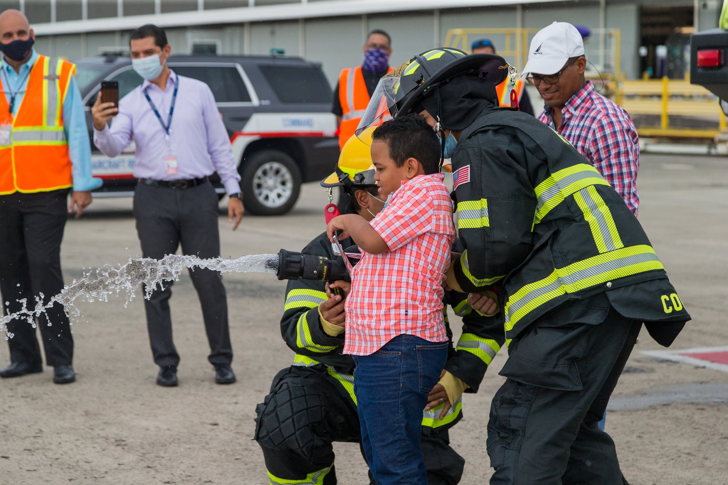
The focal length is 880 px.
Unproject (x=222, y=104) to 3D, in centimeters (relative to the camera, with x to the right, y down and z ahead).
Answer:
(-186, -181, 1158)

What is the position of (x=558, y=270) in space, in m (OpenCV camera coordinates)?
(0.56, 0.08, 2.52)

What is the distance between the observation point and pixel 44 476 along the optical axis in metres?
3.79

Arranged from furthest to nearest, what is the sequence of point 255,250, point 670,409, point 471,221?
1. point 255,250
2. point 670,409
3. point 471,221

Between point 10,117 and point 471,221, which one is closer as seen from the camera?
point 471,221

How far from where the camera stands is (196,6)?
3231 centimetres

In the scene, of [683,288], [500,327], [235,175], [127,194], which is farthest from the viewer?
[127,194]

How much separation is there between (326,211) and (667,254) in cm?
675

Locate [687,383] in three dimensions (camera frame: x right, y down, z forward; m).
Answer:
(1.86, 0.81, 5.06)

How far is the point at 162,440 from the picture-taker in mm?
4219

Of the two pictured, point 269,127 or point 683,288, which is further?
point 269,127

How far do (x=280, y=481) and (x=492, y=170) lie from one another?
51.8 inches

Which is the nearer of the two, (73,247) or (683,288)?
(683,288)

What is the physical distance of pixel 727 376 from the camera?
204 inches

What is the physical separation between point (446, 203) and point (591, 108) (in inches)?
55.7

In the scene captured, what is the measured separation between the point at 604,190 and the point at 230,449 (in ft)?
7.68

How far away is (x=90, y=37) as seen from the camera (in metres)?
36.1

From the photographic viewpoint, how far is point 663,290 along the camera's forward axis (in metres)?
2.51

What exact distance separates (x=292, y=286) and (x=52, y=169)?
8.30 feet

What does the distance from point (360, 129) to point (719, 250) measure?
7118mm

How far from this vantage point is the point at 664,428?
436 centimetres

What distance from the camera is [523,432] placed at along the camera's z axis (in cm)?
256

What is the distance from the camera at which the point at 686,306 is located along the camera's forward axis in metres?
6.83
